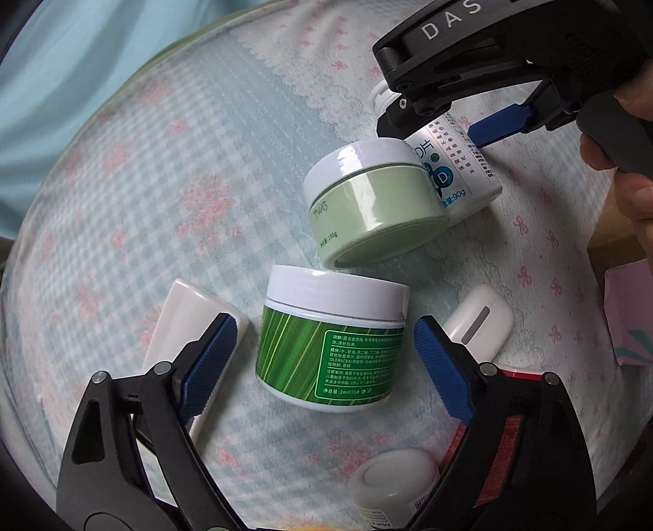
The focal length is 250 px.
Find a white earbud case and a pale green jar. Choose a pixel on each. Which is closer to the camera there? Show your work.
White earbud case: at (480, 322), depth ≈ 12.5 cm
Pale green jar: at (376, 208), depth ≈ 9.6 cm
Comparison: 9.6 < 12.5
Closer: pale green jar
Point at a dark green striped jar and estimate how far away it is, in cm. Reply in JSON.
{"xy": [330, 351], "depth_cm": 8.6}
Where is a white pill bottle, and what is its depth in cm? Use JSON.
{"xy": [461, 172], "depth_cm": 11.9}
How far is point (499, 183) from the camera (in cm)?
11.7
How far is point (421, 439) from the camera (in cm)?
12.4
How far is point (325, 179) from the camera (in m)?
0.11
